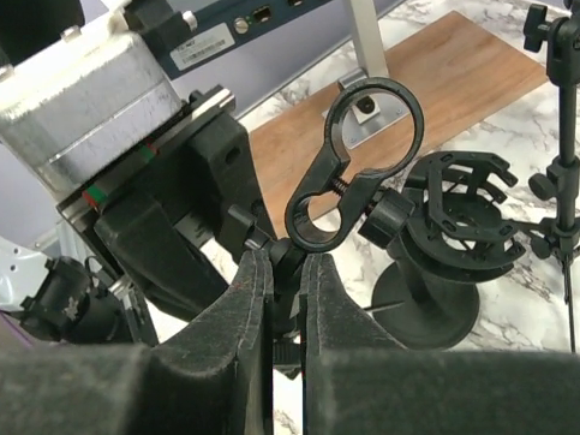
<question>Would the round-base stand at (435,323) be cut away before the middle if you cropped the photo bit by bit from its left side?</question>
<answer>no</answer>
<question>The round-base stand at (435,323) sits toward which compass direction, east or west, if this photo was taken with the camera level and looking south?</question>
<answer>west</answer>
